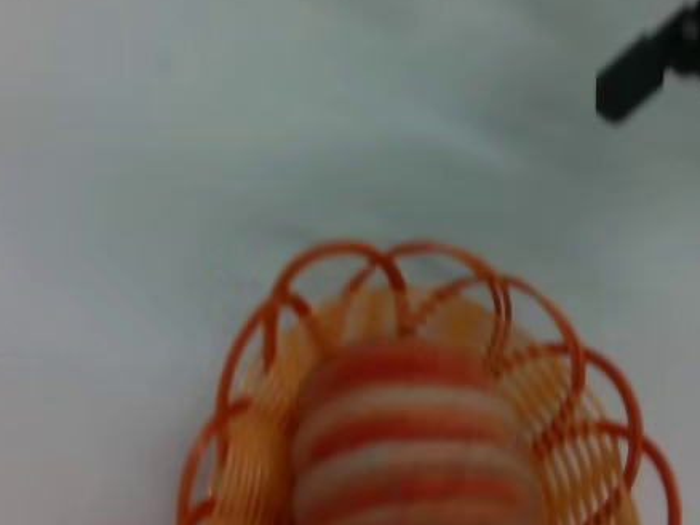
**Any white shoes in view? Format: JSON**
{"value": false}

**Give me the range from the camera to the surface at column 540, row 430. Answer in inches. Format: JSON**
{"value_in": 10.5}

**Locate the basket and estimate the distance from the camera (inches). Format: JSON**
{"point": [243, 458], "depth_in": 9.5}

